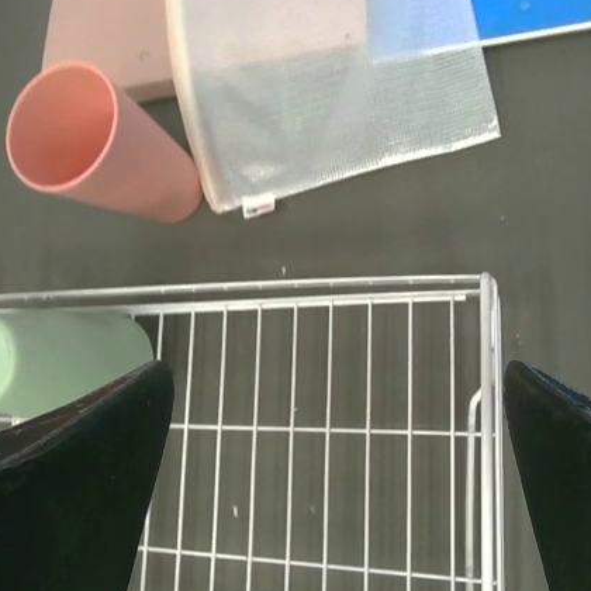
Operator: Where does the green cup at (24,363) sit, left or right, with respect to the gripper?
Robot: left
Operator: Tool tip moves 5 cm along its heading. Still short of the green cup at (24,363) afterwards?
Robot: yes
